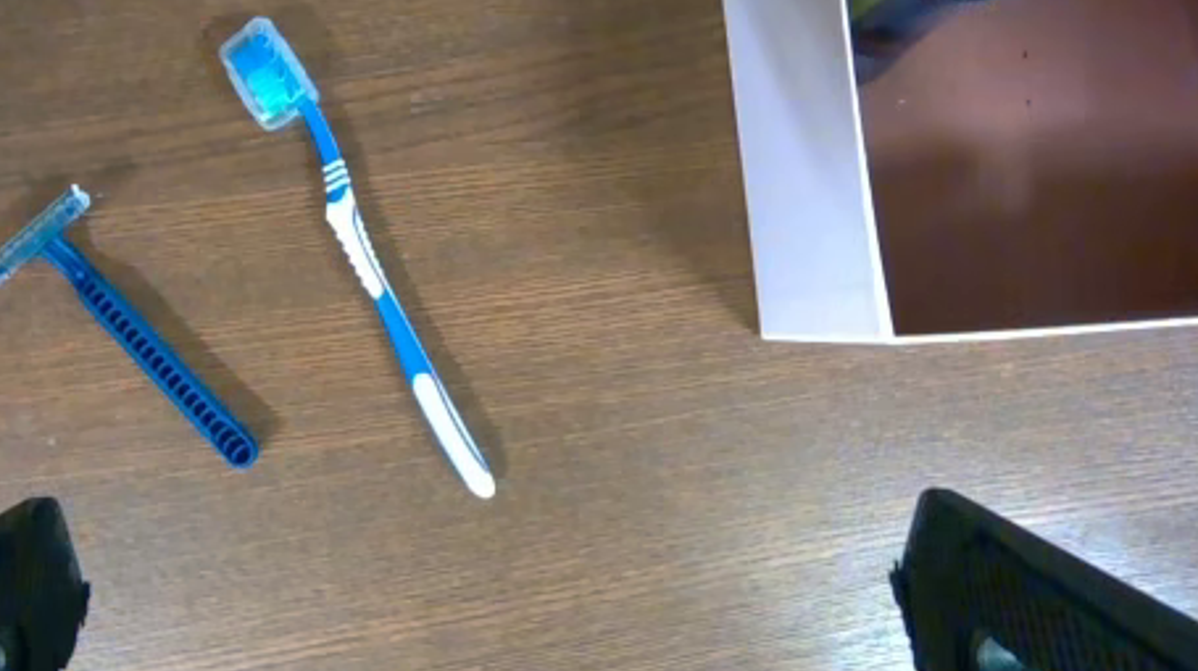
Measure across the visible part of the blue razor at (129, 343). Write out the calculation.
Real size ≈ 11.3 cm
Endpoints: (25, 226), (240, 468)
Size in the image = √((240 - 25)² + (468 - 226)²) = 324 px
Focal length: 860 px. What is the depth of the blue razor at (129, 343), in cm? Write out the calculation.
Depth = focal length × real size / size in the image = 860 × 11.3 / 324 = 30.0 cm
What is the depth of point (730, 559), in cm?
30.9
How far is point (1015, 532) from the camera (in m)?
0.080
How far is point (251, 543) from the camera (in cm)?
30.0
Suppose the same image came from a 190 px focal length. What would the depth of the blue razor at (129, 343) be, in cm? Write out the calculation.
Depth = focal length × real size / size in the image = 190 × 11.3 / 324 = 6.6 cm
